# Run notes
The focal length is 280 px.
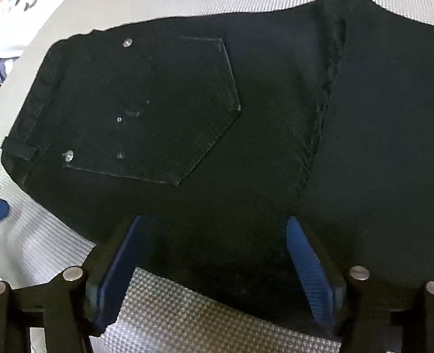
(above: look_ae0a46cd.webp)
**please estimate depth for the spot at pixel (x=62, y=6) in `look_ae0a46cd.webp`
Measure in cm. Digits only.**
43.3

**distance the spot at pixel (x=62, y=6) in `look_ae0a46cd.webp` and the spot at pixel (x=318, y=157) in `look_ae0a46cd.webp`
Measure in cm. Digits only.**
57.9

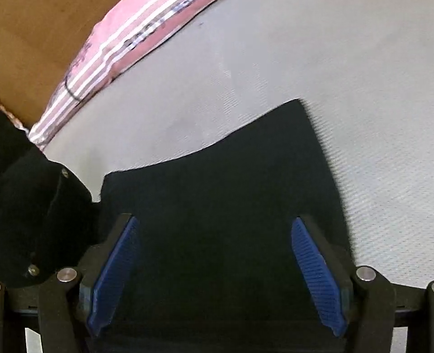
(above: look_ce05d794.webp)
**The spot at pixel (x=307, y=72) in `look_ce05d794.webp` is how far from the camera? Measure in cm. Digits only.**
24.6

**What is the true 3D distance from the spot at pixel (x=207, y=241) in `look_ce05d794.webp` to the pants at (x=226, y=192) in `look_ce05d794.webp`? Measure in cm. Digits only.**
4.6

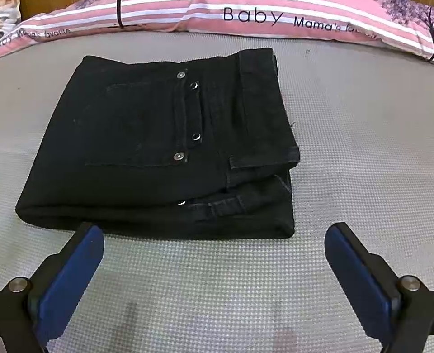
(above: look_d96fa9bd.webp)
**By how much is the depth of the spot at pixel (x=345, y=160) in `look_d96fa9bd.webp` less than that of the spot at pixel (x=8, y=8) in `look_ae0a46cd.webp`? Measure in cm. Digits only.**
23.0

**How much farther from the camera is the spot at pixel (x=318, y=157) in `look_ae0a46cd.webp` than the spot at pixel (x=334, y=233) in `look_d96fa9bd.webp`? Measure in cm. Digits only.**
4.6

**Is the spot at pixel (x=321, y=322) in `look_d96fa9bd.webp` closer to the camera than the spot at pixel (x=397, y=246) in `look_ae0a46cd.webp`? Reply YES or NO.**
NO

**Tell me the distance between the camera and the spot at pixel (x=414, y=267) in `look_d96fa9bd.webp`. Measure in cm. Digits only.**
19.4

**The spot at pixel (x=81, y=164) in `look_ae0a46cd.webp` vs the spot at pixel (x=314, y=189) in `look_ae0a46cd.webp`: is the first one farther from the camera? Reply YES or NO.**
YES

